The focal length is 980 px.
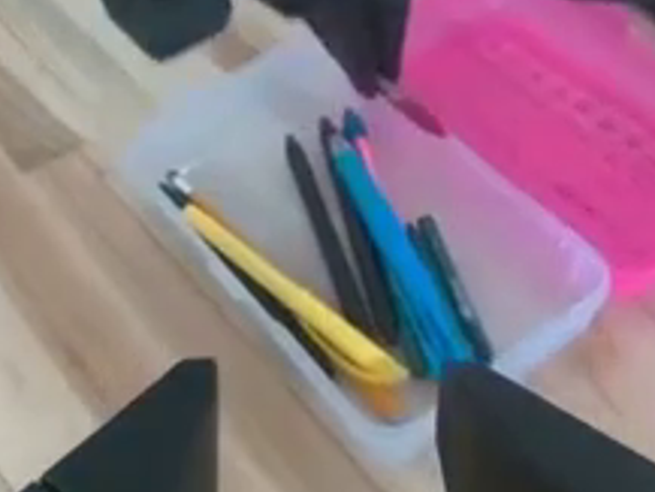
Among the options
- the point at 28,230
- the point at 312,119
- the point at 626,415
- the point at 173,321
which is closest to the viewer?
the point at 626,415

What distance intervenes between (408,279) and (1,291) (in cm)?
19.6

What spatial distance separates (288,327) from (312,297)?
18 mm

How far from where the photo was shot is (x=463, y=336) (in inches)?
17.11

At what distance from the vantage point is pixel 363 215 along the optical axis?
0.475 m

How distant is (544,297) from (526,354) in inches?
2.22

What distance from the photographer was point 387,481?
40.7 cm

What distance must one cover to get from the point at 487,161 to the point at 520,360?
0.144m

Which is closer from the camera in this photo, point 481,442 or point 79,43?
point 481,442

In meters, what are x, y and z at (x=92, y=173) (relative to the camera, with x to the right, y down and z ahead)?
(-0.127, -0.039, 0.520)

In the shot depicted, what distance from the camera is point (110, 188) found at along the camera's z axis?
1.680ft

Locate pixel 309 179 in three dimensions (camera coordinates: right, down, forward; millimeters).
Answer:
(-10, -34, 503)

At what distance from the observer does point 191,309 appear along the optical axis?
0.462 m

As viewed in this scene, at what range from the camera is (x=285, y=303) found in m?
0.447

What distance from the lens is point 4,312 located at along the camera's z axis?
18.15 inches

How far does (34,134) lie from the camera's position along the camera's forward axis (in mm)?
540

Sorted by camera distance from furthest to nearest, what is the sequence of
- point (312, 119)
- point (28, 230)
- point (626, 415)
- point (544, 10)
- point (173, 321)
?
point (544, 10) → point (312, 119) → point (28, 230) → point (173, 321) → point (626, 415)

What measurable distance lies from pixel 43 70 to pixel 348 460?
309 millimetres

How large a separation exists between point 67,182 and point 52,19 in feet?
0.484

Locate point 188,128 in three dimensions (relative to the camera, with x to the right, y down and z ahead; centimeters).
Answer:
(-7.5, -6.3, 52.2)

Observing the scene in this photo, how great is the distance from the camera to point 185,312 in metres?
0.461

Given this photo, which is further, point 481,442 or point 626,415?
point 626,415
